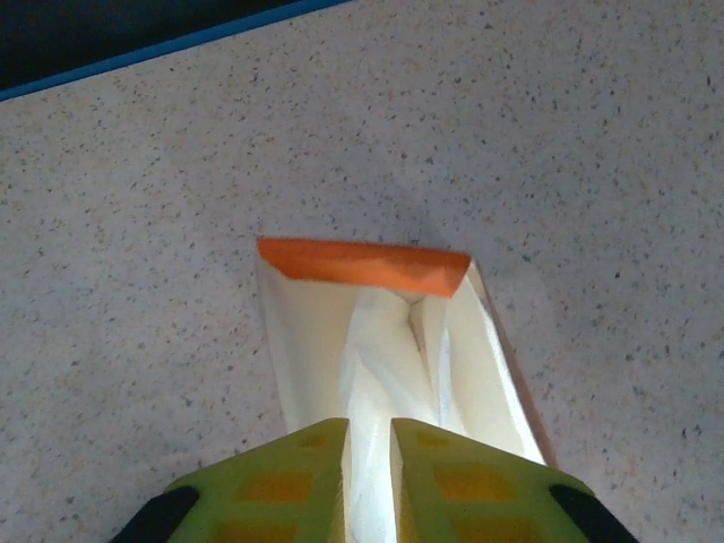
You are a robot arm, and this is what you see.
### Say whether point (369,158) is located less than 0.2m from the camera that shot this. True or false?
False.

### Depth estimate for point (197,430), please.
0.227m.

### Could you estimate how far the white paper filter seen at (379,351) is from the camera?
0.208m.

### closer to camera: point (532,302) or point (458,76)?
Point (532,302).

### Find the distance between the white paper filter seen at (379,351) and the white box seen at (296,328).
0.045m.

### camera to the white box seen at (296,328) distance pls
0.223m.

